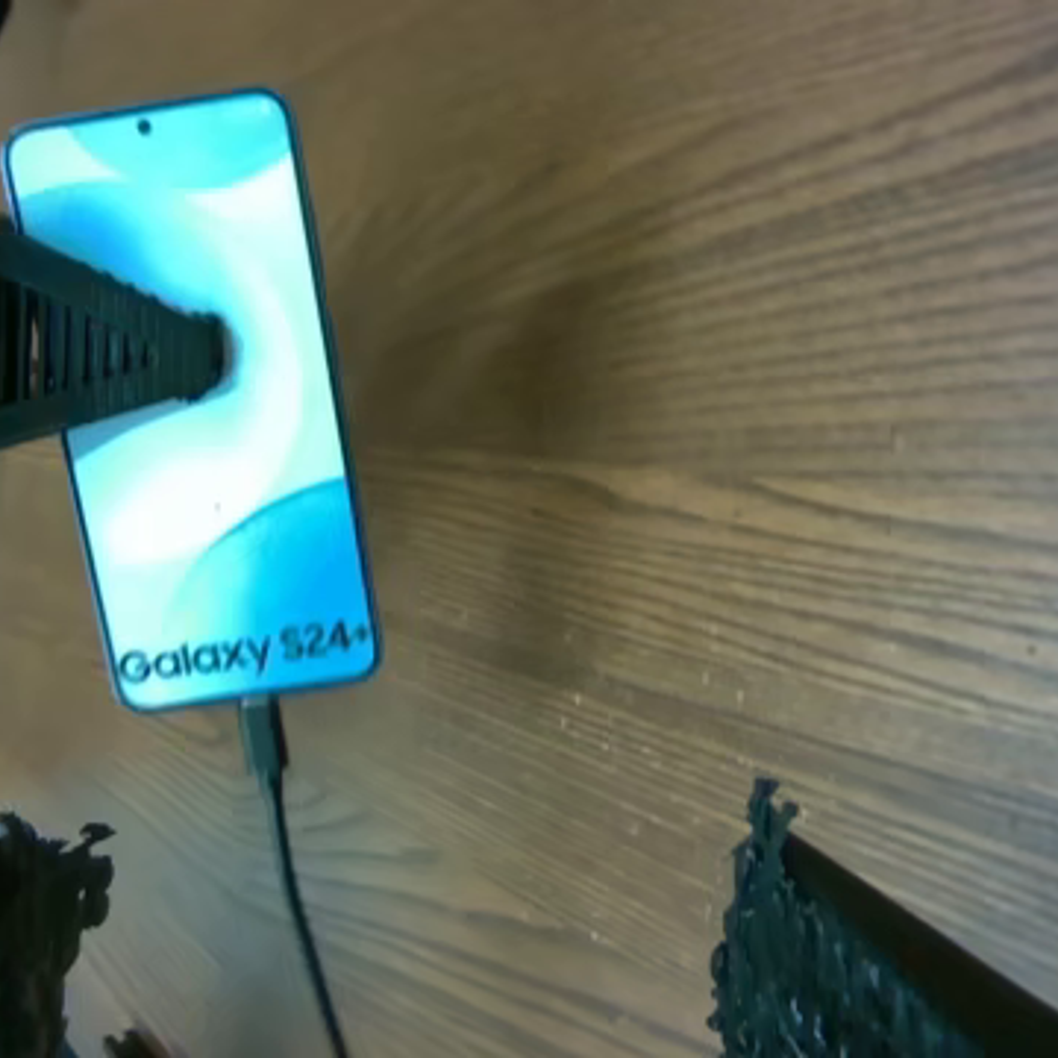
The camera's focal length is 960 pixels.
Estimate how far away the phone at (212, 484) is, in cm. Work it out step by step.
Actual span ≈ 15.4 cm
Endpoints: (141, 108), (253, 695)
Span in pixels = √((253 - 141)² + (695 - 108)²) = 598 px
Depth = focal length × actual span / span in pixels = 960 × 15.4 / 598 = 24.7 cm
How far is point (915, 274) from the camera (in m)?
0.27
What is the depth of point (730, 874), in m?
0.29
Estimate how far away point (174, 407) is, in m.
0.25
